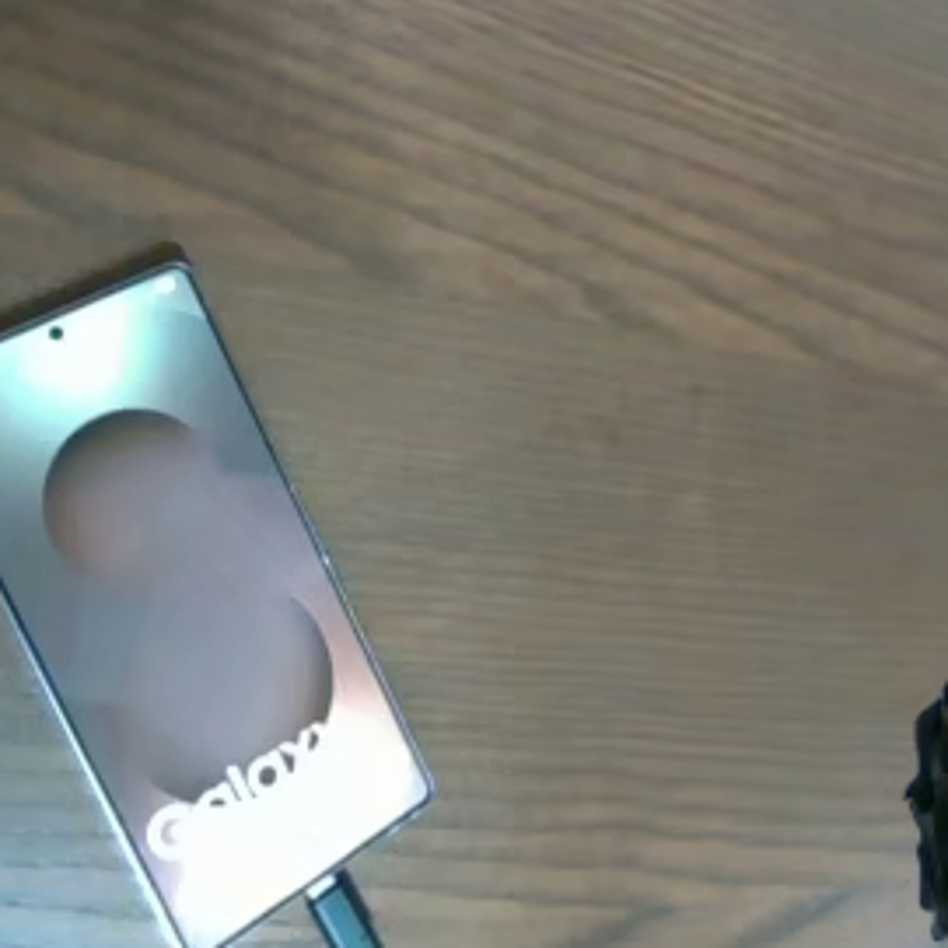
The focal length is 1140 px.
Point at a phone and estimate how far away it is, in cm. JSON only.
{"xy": [159, 561], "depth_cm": 29.4}
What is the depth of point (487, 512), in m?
0.343
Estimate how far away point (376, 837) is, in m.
0.307
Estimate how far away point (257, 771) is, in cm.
29.5
